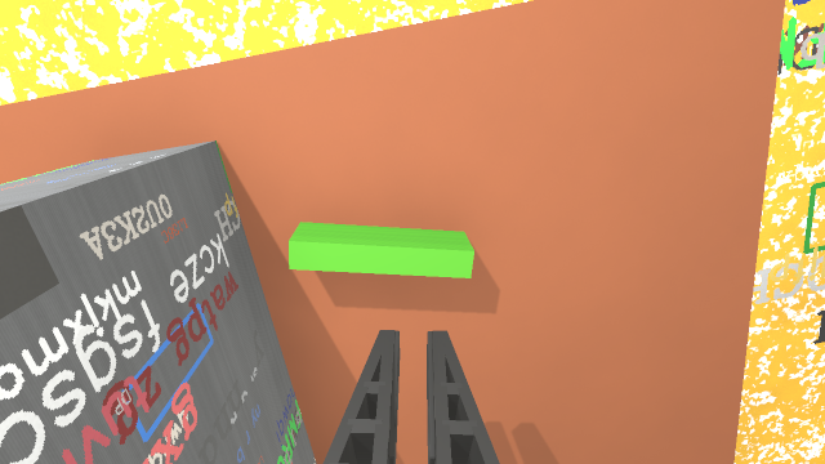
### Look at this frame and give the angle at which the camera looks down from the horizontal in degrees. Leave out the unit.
70

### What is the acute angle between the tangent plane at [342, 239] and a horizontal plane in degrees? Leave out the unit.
88

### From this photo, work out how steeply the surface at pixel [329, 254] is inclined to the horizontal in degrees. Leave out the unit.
0

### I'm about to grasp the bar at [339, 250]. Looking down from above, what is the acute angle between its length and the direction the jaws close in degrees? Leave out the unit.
4

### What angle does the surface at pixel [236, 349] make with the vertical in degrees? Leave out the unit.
0

